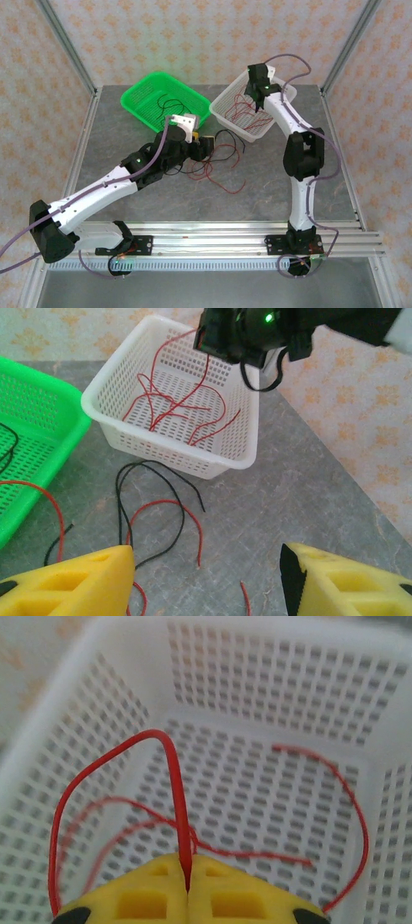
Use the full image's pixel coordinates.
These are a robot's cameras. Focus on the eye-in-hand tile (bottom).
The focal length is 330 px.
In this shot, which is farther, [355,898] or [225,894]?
[355,898]

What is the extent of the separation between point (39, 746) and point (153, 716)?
0.382 feet

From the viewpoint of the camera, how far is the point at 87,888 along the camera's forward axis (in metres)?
0.256

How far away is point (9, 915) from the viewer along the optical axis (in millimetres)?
205

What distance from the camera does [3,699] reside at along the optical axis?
0.277 m

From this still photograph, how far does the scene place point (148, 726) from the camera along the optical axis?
0.294 metres

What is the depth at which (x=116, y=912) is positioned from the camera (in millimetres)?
66

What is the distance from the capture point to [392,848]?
220mm

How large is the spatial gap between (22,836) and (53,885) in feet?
0.166

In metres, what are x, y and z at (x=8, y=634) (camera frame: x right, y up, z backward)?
(-0.144, 0.098, -0.226)

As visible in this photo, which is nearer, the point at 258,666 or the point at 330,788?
the point at 258,666

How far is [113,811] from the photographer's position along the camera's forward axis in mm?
270

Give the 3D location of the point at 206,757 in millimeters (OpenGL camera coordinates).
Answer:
(0, 11, -287)

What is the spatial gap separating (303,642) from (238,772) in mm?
115

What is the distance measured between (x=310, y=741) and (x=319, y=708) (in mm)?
35

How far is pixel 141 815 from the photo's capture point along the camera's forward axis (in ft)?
0.896
